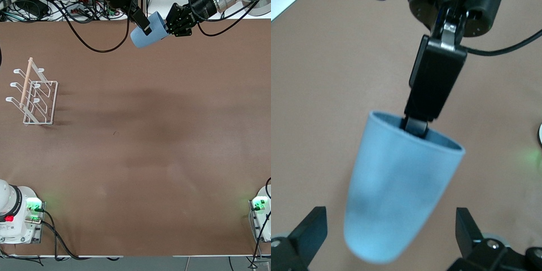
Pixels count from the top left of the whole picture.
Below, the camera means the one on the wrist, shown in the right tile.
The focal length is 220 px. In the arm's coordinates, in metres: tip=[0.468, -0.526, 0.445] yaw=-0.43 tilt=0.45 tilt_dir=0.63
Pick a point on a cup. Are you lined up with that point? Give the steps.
Cup: at (398, 198)
Where the gripper would land: (377, 215)
Error right in the image ~ 0.022 m
Error up in the image ~ 0.019 m
Image right, in the arm's axes = (cos(yaw), sin(yaw)) = (cos(-0.43), sin(-0.43)) = (0.909, -0.417)
Image up, in the arm's axes = (-sin(yaw), cos(yaw)) = (0.417, 0.909)
Move = error right * image right + error up * image up = 0.022 * (0.909, -0.417) + 0.019 * (0.417, 0.909) = (0.028, 0.008) m
Goal = tip + move = (0.468, -0.526) + (0.028, 0.008) = (0.496, -0.518) m
Distance to move = sqrt(0.028**2 + 0.008**2) = 0.029 m
Lined up (within 0.02 m)? 0.029 >= 0.02, so no
